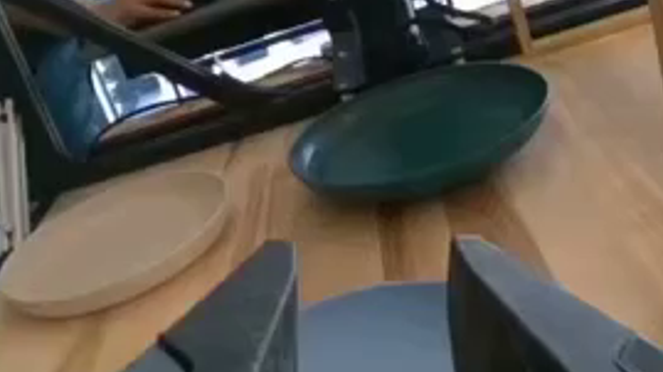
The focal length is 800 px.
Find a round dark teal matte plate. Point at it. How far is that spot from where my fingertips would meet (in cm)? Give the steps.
Where the fingertips would meet: at (375, 269), depth ≈ 10.9 cm
Round dark teal matte plate: at (422, 134), depth ≈ 62.7 cm
Forward = object depth − fingertip depth = 62.7 − 10.9 = 51.8 cm
Right of the fingertips ≈ 8.7 cm
Down from the fingertips ≈ -1.8 cm
Straight-line distance = √(forward² + right² + down²) = √(51.8² + 8.7² + (-1.8)²) = 52.6 cm
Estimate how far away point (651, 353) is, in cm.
7.2
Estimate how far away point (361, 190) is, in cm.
53.1
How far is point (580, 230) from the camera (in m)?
0.444
